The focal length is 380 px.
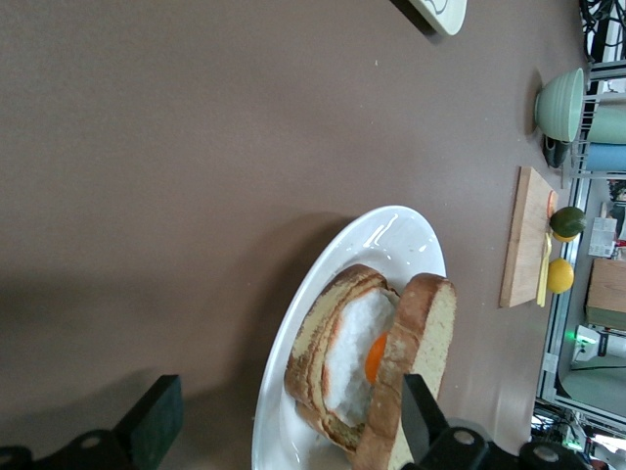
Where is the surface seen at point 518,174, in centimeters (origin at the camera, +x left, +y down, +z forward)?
(-33.8, -10.8, 62.7)

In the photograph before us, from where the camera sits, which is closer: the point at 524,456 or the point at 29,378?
the point at 524,456

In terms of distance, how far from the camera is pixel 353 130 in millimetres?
257

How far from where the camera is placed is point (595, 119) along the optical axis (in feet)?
2.862

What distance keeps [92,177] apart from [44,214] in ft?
0.067

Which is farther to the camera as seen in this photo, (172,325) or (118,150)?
(172,325)

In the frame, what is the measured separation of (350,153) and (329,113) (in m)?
0.034

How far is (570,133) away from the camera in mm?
660

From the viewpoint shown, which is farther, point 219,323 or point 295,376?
point 295,376

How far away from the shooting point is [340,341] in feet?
0.753

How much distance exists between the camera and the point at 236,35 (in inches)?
6.96

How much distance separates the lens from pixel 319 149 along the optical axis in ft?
0.764

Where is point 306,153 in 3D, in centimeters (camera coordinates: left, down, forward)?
(0.6, -5.1, 22.5)

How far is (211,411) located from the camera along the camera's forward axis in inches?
7.68

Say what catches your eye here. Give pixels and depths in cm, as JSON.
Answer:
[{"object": "darker toast slice", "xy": [318, 345], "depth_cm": 22.1}]

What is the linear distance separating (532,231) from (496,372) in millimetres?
269

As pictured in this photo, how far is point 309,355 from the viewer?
0.219m

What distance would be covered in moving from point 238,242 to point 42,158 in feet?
0.297
